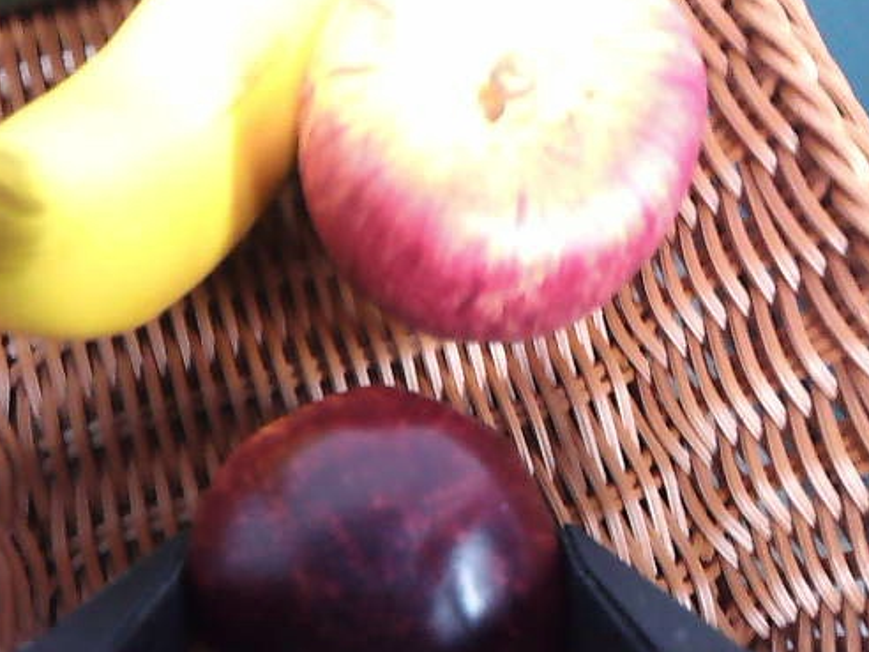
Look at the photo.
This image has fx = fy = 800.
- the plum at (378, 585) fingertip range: 22 mm.
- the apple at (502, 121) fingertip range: 69 mm.
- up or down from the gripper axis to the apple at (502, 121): Up.
